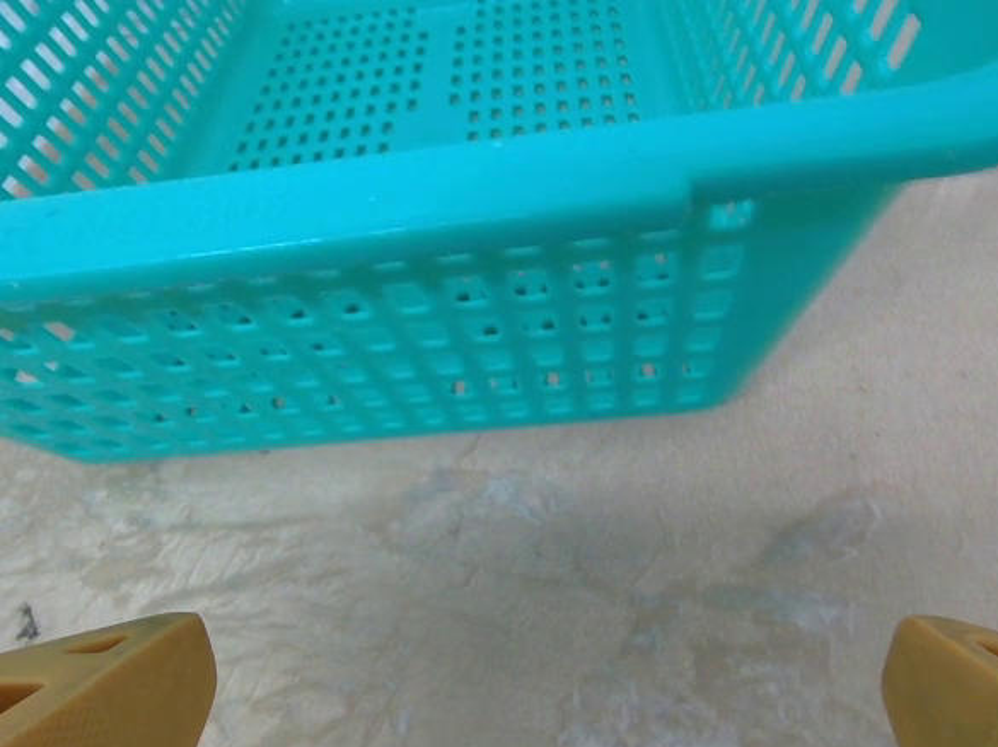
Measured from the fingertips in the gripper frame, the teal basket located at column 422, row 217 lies 15mm to the left, 57mm up and 12mm forward.
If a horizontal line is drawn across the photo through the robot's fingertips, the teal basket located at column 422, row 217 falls above it.
